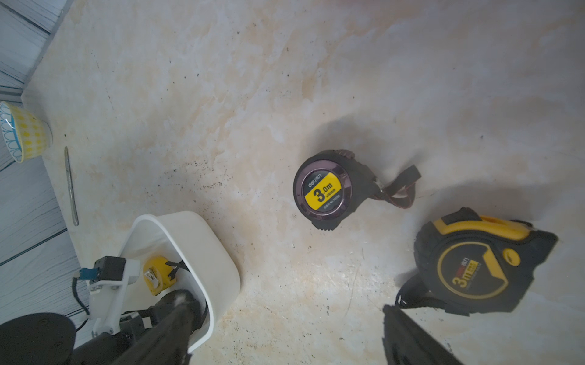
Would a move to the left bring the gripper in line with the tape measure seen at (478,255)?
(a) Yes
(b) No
b
